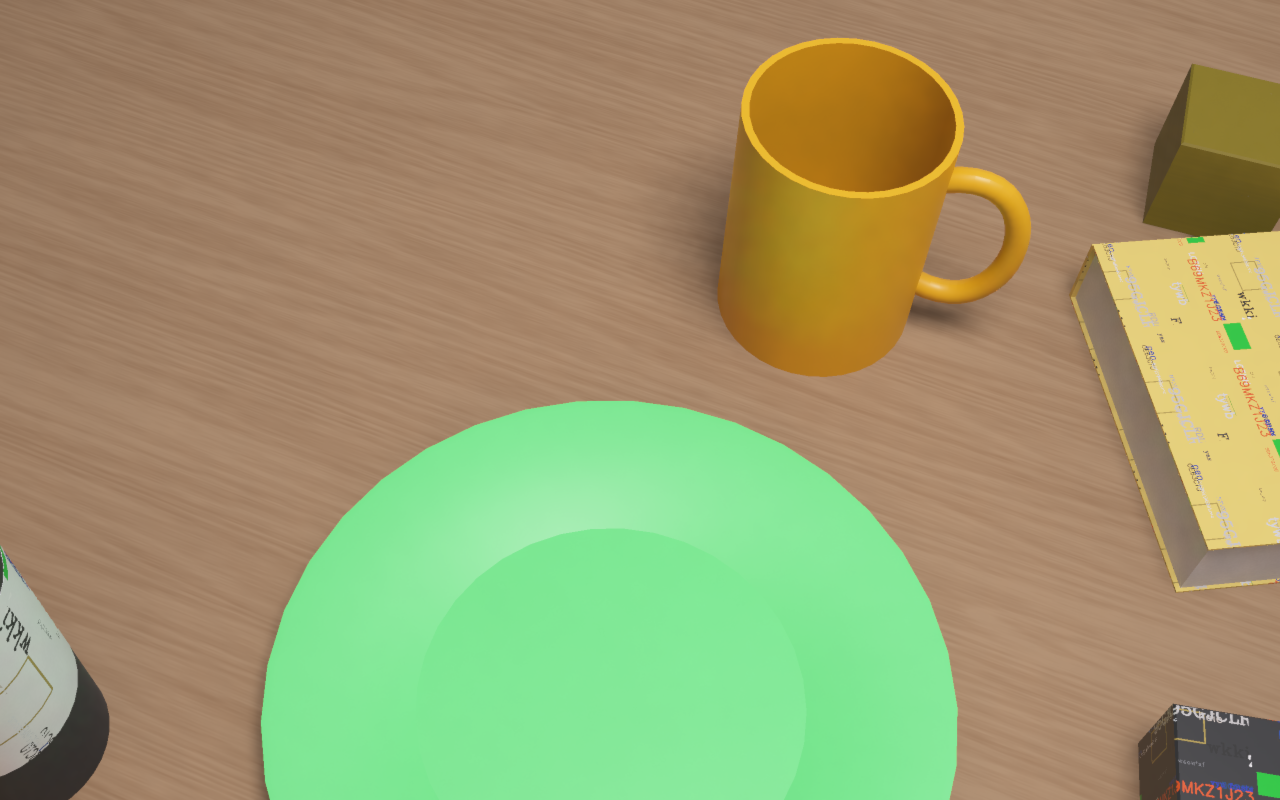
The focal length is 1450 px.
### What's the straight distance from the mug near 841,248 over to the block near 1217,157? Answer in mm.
Roughly 195 mm in a straight line.

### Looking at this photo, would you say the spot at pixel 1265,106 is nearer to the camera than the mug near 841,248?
no

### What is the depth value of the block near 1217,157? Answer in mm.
620 mm.

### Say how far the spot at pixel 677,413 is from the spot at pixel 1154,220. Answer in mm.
Around 250 mm.

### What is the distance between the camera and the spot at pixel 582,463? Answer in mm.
Close to 568 mm.

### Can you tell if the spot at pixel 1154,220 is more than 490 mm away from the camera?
yes

